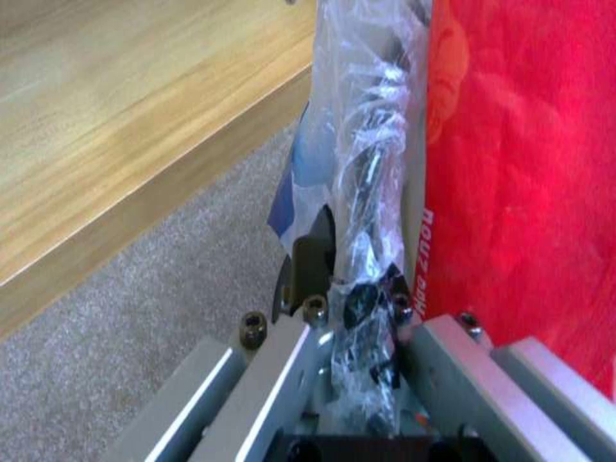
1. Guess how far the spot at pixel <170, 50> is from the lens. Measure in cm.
33.4 centimetres
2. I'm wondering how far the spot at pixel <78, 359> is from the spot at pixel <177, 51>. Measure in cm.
27.3 centimetres
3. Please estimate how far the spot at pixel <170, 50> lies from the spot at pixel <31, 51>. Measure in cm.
12.7 centimetres
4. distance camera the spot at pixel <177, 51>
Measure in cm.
33.6 centimetres
